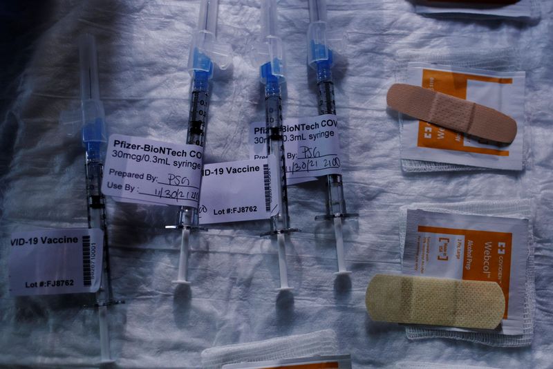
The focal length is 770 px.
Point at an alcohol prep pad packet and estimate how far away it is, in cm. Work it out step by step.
Pixel: (475, 260)
Endpoints: (428, 204), (531, 336)
Size in the image = sqrt((531 - 428)**2 + (336 - 204)**2) = 167 px
Real size ~ 9.0 cm
Depth = focal length * real size / size in the image = 770 * 9.0 / 167 = 41.5 cm
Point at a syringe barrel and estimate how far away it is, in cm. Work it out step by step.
Pixel: (195, 133)
Endpoints: (186, 226), (201, 71)
Size in the image = sqrt((201 - 186)**2 + (226 - 71)**2) = 156 px
Real size ~ 8.7 cm
Depth = focal length * real size / size in the image = 770 * 8.7 / 156 = 42.9 cm
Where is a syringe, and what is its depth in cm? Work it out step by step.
Pixel: (95, 173)
Endpoints: (87, 34), (106, 361)
Size in the image = sqrt((106 - 87)**2 + (361 - 34)**2) = 328 px
Real size ~ 17.6 cm
Depth = focal length * real size / size in the image = 770 * 17.6 / 328 = 41.3 cm
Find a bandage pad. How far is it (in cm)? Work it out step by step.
Pixel: (435, 302)
Endpoints: (365, 296), (504, 306)
Size in the image = sqrt((504 - 365)**2 + (306 - 296)**2) = 139 px
Real size ~ 7.4 cm
Depth = focal length * real size / size in the image = 770 * 7.4 / 139 = 41.0 cm
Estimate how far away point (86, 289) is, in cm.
40.2
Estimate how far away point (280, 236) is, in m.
0.411
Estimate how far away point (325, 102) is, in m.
0.432
